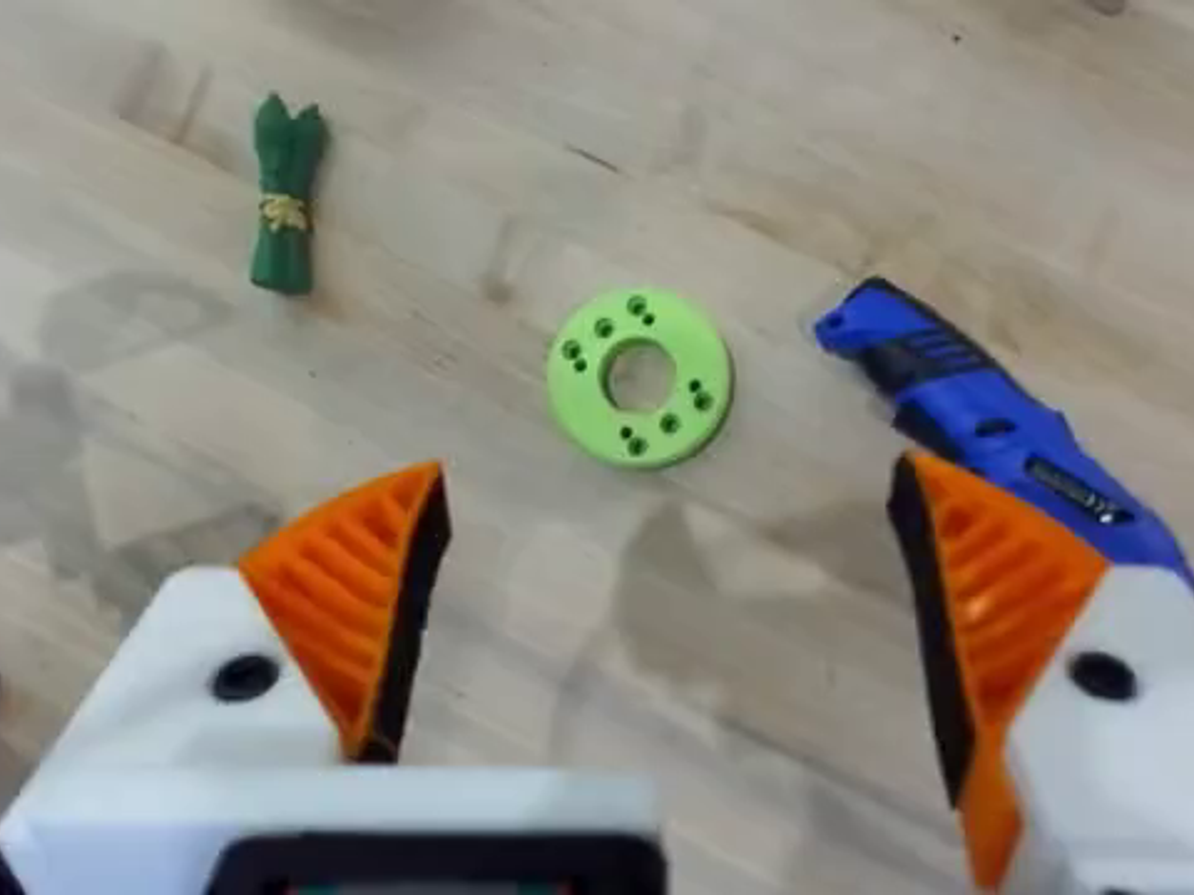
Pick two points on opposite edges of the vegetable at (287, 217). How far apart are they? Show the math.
Physical size: about 9.5 cm
Endpoints: (286, 294), (290, 108)
Size in the image = sqrt((290 - 286)^2 + (294 - 108)^2) = 186 px
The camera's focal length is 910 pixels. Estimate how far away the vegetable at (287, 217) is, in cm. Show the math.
Distance from the camera = focal length * physical size / size in the image = 910 * 9.5 / 186 = 46.5 cm
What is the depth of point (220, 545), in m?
0.472
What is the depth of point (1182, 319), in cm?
43.7
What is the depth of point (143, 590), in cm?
47.4
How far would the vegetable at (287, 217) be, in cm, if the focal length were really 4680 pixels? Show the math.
Distance from the camera = focal length * physical size / size in the image = 4680 * 9.5 / 186 = 239.0 cm
